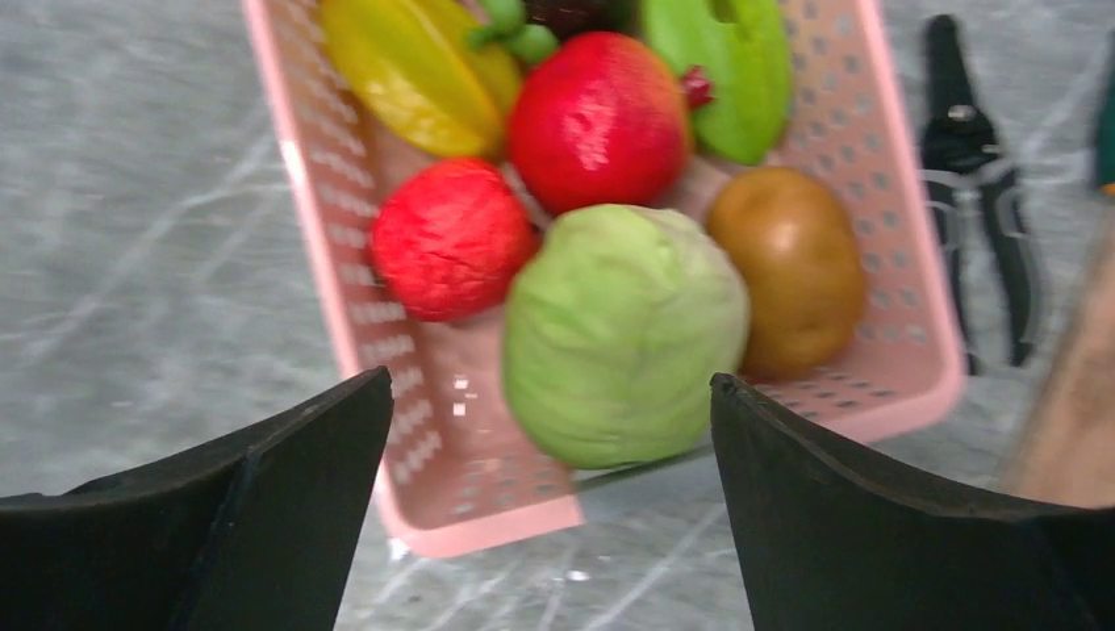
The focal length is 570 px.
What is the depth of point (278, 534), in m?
0.094
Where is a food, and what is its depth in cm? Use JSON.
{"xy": [625, 312], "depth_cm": 17.3}
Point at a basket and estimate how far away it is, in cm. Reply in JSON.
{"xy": [474, 493], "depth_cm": 22.3}
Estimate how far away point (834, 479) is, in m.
0.080
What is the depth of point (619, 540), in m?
0.280
